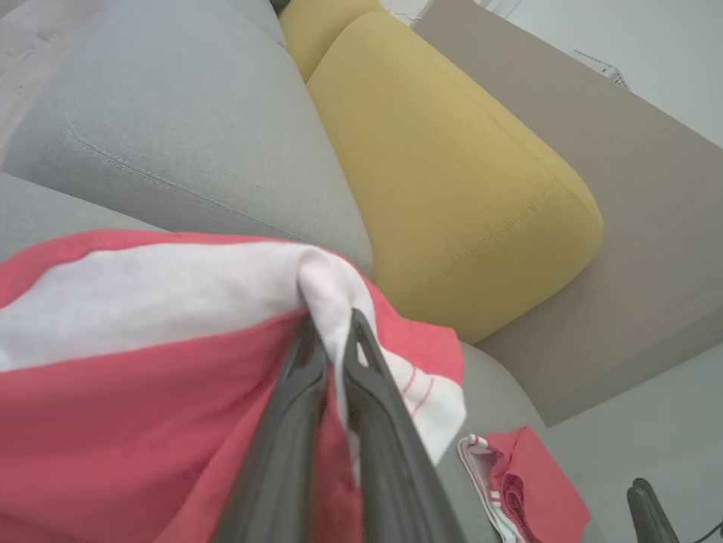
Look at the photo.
**Question:** Work out how far the spot at 629,62 is from the camera's viewpoint. [cm] Round it. Just the number.
**Answer:** 119

**Question:** Work out how far the spot at 646,32 is from the camera's viewpoint. [cm] Round it. Just the number.
**Answer:** 118

**Question:** Work out how far the spot at 405,194 is from the camera's viewpoint. [cm] Round it. Just the number.
**Answer:** 78

**Question:** Work out how far the spot at 585,240 is from the camera's viewpoint. [cm] Round it. Just the number.
**Answer:** 69

**Question:** Work out how far the spot at 61,135 is from the camera's viewpoint. [cm] Round it. Just the number.
**Answer:** 39

